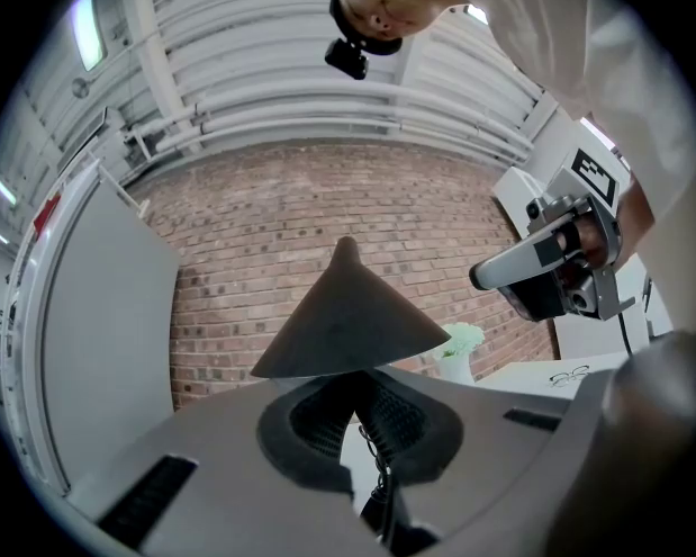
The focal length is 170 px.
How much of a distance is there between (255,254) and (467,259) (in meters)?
1.090

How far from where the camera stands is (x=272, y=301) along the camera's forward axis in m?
0.653

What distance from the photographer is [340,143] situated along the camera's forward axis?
1.130 metres

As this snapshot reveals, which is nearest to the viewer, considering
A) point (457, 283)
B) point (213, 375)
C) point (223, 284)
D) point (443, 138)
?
point (213, 375)

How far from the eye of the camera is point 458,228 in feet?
2.966

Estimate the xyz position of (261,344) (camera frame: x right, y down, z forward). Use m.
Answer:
(-0.333, 0.254, 0.588)

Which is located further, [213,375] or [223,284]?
[223,284]

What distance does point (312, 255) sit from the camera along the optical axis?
74.0cm

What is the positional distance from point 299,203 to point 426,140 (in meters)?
1.440

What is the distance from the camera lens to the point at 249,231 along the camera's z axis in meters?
0.758

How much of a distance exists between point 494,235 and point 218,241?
1.668 meters

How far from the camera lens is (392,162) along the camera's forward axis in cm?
108.6

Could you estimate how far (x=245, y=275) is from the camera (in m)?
0.678

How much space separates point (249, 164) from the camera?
954mm

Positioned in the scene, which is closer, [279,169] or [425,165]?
[279,169]

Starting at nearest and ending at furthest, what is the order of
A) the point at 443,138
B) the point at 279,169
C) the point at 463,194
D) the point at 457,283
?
the point at 457,283
the point at 279,169
the point at 463,194
the point at 443,138

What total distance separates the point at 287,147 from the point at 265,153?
0.536 ft

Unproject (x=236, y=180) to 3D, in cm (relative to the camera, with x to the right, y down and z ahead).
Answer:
(-70.8, -62.3, 88.7)

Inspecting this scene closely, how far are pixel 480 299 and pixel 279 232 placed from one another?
1.076m

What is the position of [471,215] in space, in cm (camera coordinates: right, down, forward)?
(84.8, -43.9, 97.4)

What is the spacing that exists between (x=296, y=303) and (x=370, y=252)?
398 millimetres

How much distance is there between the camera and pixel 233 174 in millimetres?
907

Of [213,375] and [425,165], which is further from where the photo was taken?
[425,165]
